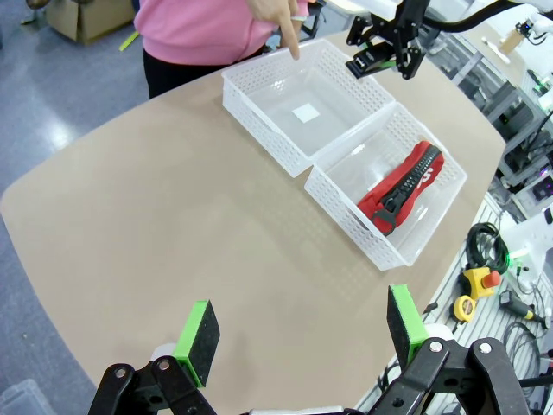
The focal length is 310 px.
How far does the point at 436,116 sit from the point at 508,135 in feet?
6.896

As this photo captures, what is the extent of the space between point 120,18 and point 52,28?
0.675m

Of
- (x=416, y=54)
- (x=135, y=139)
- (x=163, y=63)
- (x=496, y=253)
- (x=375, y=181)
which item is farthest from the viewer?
(x=496, y=253)

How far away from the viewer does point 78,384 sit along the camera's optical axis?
0.981 metres

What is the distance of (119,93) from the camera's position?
1.578 m

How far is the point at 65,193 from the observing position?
400 millimetres

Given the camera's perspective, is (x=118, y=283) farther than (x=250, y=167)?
No

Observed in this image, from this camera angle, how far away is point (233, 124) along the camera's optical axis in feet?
1.758

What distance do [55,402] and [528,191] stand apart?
3.458 meters

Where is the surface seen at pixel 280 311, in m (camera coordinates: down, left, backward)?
(0.138, -0.004, -0.423)

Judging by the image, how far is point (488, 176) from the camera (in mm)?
714

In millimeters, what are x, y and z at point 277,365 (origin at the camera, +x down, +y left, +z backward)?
(206, -1, -390)

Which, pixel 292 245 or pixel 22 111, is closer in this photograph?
pixel 292 245

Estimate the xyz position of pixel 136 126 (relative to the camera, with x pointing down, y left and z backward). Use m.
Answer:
(-0.145, 0.237, -0.481)

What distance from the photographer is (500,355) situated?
0.242 ft

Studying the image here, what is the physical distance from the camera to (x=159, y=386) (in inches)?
3.36

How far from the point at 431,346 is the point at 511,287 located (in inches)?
37.37

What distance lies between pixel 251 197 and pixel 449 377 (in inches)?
16.63

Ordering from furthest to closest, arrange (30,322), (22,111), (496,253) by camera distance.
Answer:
1. (22,111)
2. (30,322)
3. (496,253)

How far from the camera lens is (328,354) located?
41.4 centimetres

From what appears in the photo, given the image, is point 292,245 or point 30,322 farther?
point 30,322

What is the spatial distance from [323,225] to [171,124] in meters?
0.308

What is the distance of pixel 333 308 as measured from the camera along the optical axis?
447 mm
